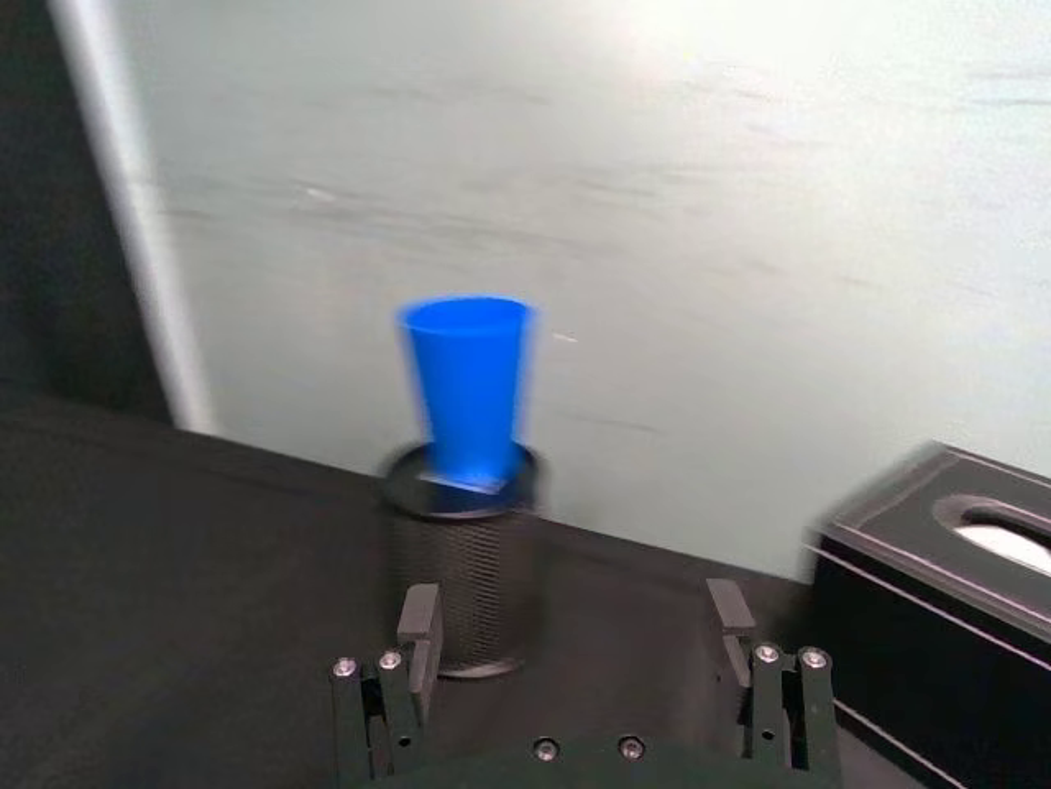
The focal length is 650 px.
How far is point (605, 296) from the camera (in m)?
0.65
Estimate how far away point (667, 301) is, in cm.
62.3
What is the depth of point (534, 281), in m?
0.68
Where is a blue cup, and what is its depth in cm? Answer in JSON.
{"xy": [470, 390], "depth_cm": 29.1}
